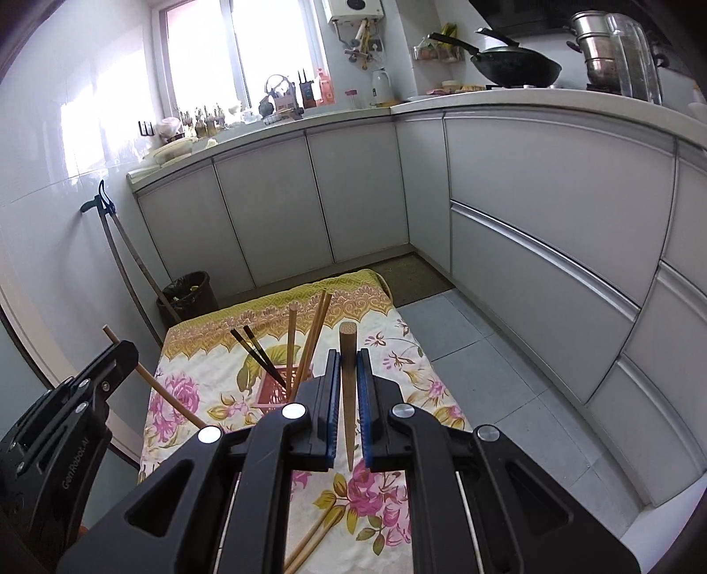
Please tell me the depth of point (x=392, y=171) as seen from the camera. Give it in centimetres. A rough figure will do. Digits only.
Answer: 115
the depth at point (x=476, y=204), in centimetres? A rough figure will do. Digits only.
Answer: 74
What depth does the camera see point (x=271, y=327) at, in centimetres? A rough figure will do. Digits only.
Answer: 61
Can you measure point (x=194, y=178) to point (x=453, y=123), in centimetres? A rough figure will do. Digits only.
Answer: 99
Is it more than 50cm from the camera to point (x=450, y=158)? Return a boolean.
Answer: true
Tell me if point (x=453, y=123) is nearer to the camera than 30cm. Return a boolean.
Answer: false
